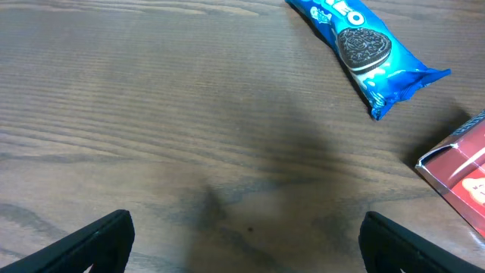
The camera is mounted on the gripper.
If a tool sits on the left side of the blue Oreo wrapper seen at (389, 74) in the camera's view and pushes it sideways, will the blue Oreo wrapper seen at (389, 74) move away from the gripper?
yes

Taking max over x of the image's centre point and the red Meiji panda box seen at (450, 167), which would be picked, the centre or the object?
the object

